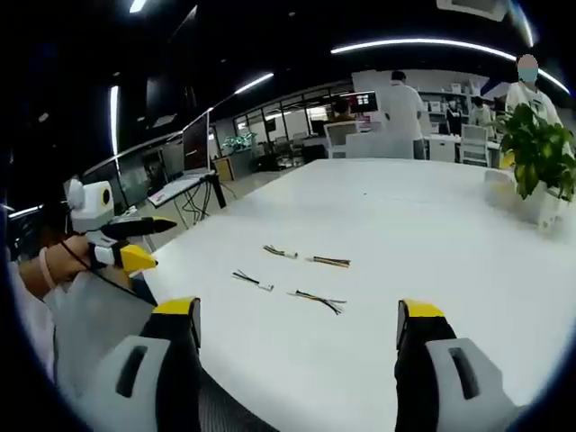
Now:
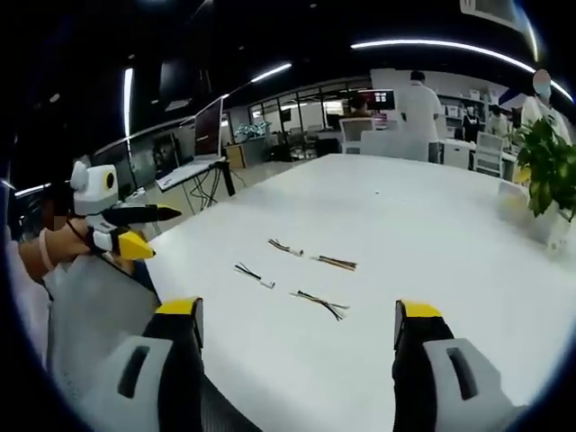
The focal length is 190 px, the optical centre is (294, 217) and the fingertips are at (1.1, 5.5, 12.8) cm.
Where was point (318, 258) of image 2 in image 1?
[313, 258]
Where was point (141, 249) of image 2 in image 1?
[144, 261]
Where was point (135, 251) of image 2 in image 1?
[138, 263]
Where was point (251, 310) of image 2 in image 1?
[251, 313]
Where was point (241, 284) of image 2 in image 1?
[239, 290]
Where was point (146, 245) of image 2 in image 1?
[148, 256]
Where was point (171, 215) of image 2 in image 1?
[168, 226]
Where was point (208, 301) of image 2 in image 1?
[205, 303]
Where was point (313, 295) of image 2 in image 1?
[312, 294]
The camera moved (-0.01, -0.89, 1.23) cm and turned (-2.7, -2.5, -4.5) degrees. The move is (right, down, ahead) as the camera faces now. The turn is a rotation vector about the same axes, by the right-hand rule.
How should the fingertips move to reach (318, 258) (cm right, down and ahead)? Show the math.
In image 1: (313, 258)
Lens distortion: small
With the camera's turn undone = (313, 258) rotated by (2.7, 2.5, 4.5) degrees = (318, 251)
Shift in y = 251 − 258 = -7 px, too small to triangulate
Depth ≈ 32.8 cm
Right of the camera ≈ 4.3 cm
Down from the camera ≈ 7.2 cm
From the fingertips = (right, down, depth) − fingertips = (4.3, 7.2, 32.8) − (1.1, 5.5, 12.8) = (3.2, 1.7, 20.0) cm
Between the fingers? no
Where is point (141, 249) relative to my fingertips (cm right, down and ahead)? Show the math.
In image 1: (144, 261)
Lens distortion: too large to triangulate
Depth ≈ 15.9 cm
Right of the camera ≈ -17.0 cm
Down from the camera ≈ 3.6 cm
From the fingertips = (right, down, depth) − fingertips = (-17.0, 3.6, 15.9) − (1.1, 5.5, 12.8) = (-18.1, -1.9, 3.1) cm
Between the fingers? no
